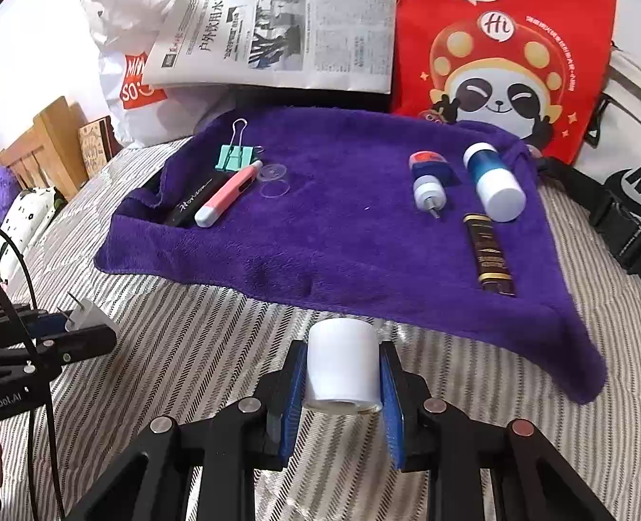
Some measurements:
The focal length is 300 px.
The spot at (298, 140) — depth? Roughly is fine. approximately 0.30 metres
camera to the spot at (286, 430) distance pls
Roughly is fine. approximately 0.07 metres
Can you tell how far the spot at (392, 130) is from the camera? Roughly is fine. approximately 0.27 metres
Distance from the spot at (230, 326) to the spot at (291, 118)? Roughly is fine. approximately 0.24 metres
